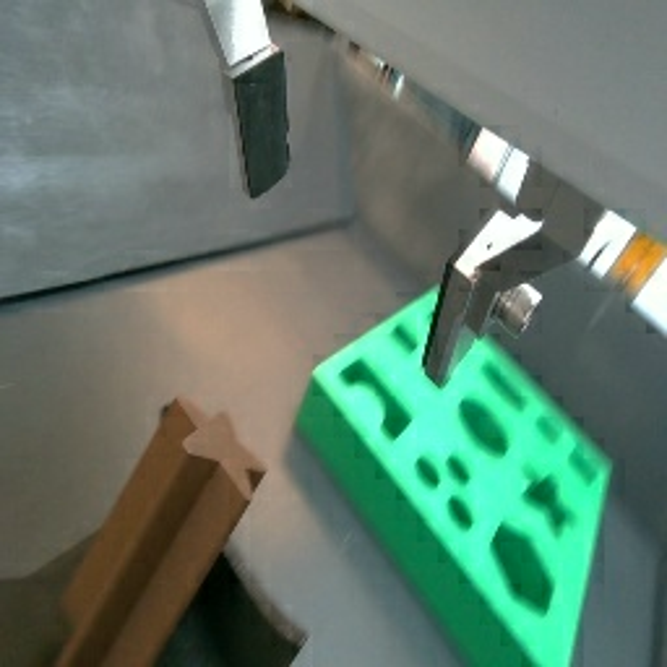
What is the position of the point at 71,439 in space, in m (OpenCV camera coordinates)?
(-0.173, 0.054, 0.274)

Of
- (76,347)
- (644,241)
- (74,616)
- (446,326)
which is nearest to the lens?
(446,326)

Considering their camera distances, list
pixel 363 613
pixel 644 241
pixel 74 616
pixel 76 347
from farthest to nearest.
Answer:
pixel 644 241, pixel 76 347, pixel 363 613, pixel 74 616

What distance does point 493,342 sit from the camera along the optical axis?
1.751 feet

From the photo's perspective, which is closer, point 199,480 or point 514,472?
point 199,480

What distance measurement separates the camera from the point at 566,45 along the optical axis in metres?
0.065

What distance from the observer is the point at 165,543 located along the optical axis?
182 mm

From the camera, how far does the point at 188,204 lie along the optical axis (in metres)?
0.424

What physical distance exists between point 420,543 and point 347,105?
0.499 metres

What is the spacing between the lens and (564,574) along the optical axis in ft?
1.006

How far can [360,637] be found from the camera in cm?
27.4

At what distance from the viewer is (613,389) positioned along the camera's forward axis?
46.1 centimetres

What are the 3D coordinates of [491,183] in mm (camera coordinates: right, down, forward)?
(212, -144, 519)

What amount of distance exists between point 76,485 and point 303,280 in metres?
0.293

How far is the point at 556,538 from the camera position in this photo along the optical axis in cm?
32.8

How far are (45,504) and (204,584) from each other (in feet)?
0.347

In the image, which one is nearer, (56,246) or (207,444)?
(207,444)

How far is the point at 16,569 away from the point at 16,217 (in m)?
0.204

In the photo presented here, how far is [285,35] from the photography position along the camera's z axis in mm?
543

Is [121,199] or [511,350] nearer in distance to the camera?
[121,199]

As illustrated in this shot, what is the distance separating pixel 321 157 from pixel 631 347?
423mm

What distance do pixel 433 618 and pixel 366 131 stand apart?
19.48 inches

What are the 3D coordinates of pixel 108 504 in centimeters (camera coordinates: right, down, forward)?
(-14.0, 8.3, 26.0)
